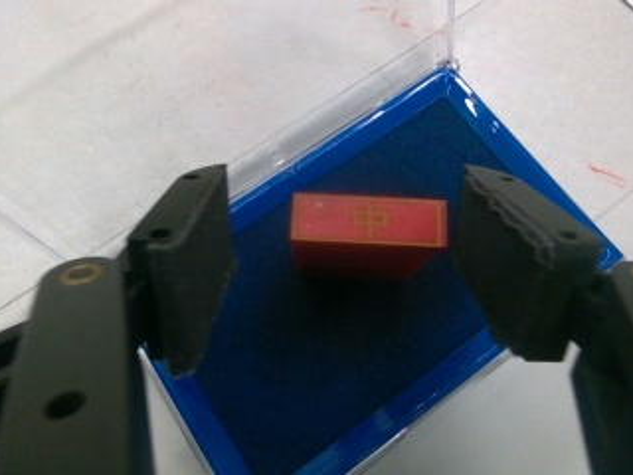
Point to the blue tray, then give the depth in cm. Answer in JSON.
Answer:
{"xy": [499, 139], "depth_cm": 13.8}

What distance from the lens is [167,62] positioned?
0.546 ft

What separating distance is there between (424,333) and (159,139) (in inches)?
4.51

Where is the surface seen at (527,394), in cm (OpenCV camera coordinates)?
(6.5, 4.9, 13.3)

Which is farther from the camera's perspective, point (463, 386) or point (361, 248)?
point (463, 386)

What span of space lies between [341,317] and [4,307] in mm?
113

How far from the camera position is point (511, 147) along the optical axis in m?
0.137

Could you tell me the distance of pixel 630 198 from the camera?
149mm

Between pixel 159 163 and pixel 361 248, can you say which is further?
pixel 159 163

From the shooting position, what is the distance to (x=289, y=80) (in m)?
0.163

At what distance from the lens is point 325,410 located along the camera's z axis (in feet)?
0.392

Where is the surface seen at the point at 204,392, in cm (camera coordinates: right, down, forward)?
(-3.2, 4.4, 12.2)

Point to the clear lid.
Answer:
[192, 90]

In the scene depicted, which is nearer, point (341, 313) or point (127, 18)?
point (341, 313)

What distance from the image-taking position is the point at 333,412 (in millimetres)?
119

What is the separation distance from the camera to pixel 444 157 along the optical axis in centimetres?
13.8

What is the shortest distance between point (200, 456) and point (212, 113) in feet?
0.377

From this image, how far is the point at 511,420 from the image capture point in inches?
5.15

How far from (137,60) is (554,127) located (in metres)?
0.160
